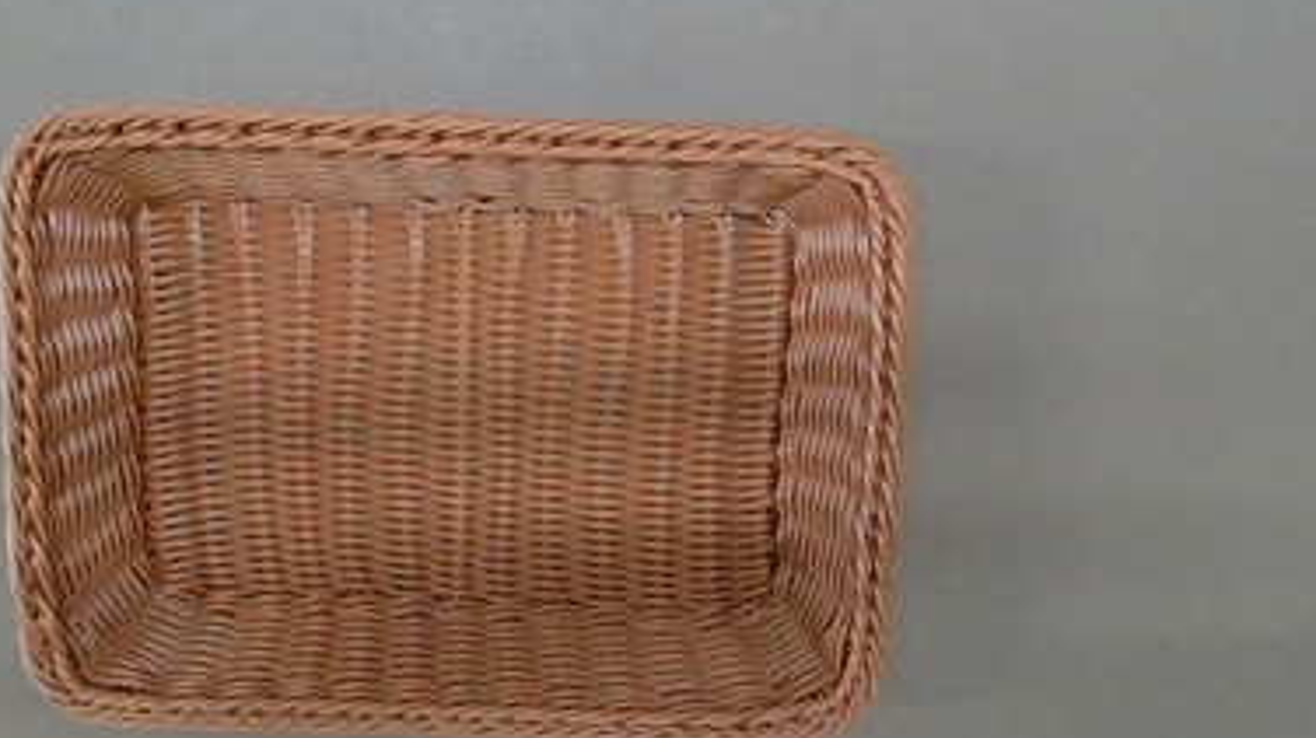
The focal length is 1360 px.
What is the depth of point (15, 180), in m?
0.495
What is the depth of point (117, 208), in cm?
54.7
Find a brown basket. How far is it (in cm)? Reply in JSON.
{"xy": [421, 421], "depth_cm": 57.6}
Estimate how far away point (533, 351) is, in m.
0.571
